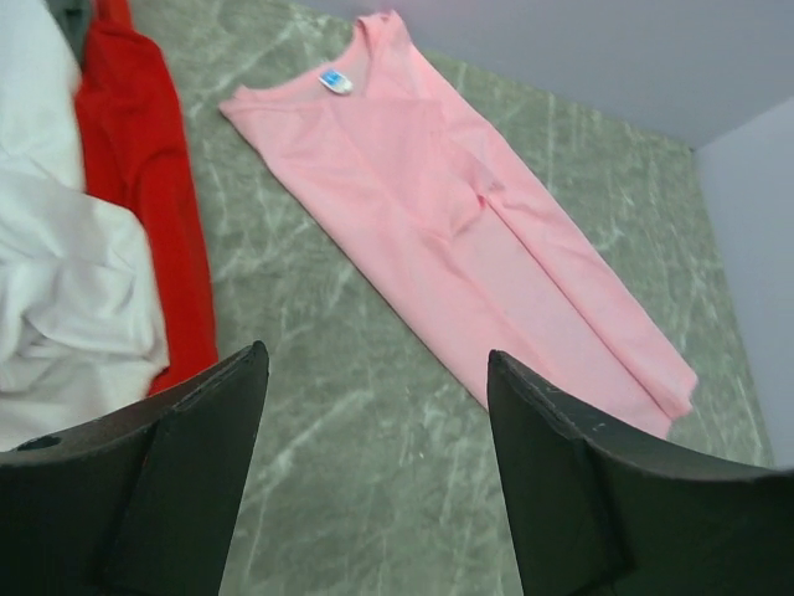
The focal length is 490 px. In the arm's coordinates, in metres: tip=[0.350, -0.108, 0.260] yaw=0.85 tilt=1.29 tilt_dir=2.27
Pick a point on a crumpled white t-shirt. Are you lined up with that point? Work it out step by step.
Crumpled white t-shirt: pixel (61, 284)
Going straight down, the gripper lands at: (222, 430)
Error right in the image ≈ -0.108 m
Error up in the image ≈ 0.061 m
Image right, in the arm's axes = (cos(yaw), sin(yaw)) = (cos(0.85), sin(0.85)) = (0.660, 0.751)
Image up, in the arm's axes = (-sin(yaw), cos(yaw)) = (-0.751, 0.660)
Move = error right · image right + error up · image up = -0.108 · (0.660, 0.751) + 0.061 · (-0.751, 0.660) = (-0.117, -0.041) m
Target = tip + move = (0.350, -0.108) + (-0.117, -0.041) = (0.233, -0.149) m
Length of the move = √((-0.117)² + (-0.041)²) = 0.124 m
Lined up (within 0.02 m)? 0.124 ≥ 0.02, so no
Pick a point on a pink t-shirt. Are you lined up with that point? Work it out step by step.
Pink t-shirt: pixel (458, 237)
Going straight down, the gripper lands at: (222, 430)
Error right in the image ≈ 0.206 m
Error up in the image ≈ 0.208 m
Image right, in the arm's axes = (cos(yaw), sin(yaw)) = (cos(0.85), sin(0.85)) = (0.660, 0.751)
Image up, in the arm's axes = (-sin(yaw), cos(yaw)) = (-0.751, 0.660)
Move = error right · image right + error up · image up = 0.206 · (0.660, 0.751) + 0.208 · (-0.751, 0.660) = (-0.020, 0.292) m
Target = tip + move = (0.350, -0.108) + (-0.020, 0.292) = (0.330, 0.184) m
Length of the move = √((-0.020)² + 0.292²) = 0.293 m
Lined up (within 0.02 m)? 0.293 ≥ 0.02, so no
